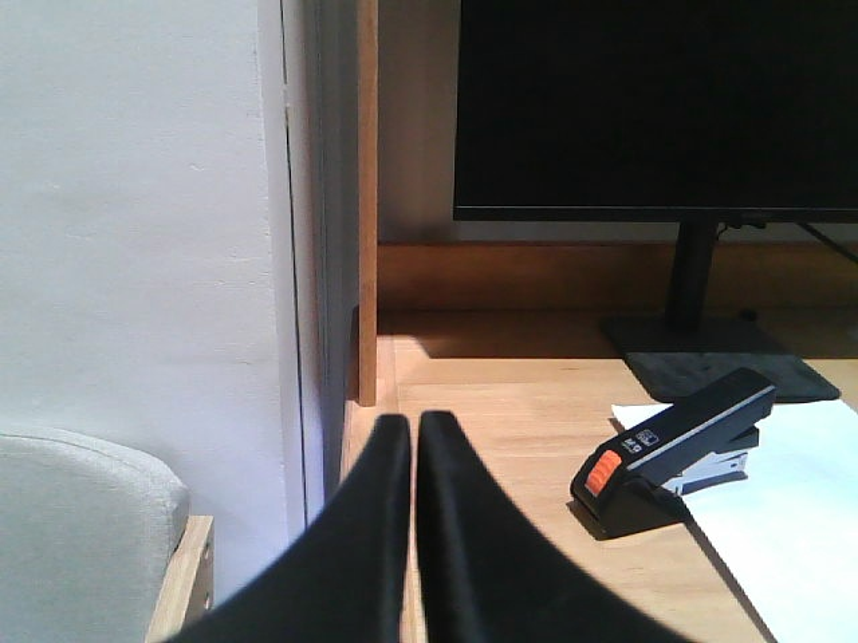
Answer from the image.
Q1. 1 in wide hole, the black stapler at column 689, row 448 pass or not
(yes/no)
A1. No

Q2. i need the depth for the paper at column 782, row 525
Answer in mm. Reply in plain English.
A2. Seen from the camera, the paper at column 782, row 525 lies at a depth of 437 mm.

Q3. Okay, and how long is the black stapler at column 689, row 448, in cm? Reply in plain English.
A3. The physical length of the black stapler at column 689, row 448 comes to roughly 14.1 cm.

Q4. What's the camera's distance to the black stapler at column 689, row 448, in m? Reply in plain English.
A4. Seen from the camera, the black stapler at column 689, row 448 lies at a depth of 0.438 m.

